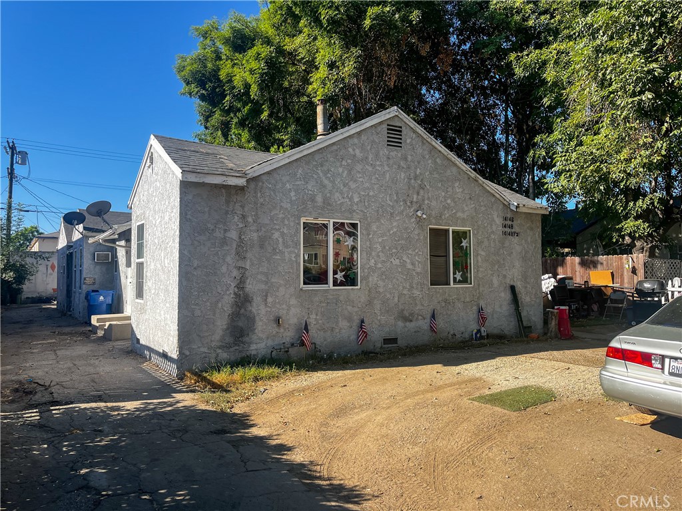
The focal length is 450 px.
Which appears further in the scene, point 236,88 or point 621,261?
point 236,88

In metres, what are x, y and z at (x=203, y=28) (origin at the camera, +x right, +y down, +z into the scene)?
(-6.87, -11.32, 22.62)

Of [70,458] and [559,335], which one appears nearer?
[70,458]

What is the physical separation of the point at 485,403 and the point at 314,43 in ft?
51.5

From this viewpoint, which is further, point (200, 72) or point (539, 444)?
point (200, 72)

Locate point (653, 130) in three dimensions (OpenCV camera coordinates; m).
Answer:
(9.14, -3.67, 13.25)

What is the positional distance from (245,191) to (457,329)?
5927 millimetres

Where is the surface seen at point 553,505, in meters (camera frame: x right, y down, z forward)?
(1.65, 1.95, 3.53)

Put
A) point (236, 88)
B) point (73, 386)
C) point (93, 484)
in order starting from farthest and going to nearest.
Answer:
point (236, 88), point (73, 386), point (93, 484)

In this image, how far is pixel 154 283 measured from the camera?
29.3 feet

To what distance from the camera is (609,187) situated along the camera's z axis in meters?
14.4

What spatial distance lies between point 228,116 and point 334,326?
15.8m

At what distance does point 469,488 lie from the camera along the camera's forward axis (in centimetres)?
388

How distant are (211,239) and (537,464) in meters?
5.88

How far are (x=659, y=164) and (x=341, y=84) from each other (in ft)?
34.1

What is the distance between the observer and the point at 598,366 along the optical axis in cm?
818

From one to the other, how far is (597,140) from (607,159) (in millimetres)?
639

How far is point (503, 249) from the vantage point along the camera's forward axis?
37.9ft

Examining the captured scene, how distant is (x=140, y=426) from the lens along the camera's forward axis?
5.38 metres

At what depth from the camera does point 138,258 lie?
1032 centimetres

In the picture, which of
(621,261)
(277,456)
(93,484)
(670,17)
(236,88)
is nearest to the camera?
(93,484)

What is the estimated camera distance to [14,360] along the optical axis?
9523 millimetres

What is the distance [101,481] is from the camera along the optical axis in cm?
395
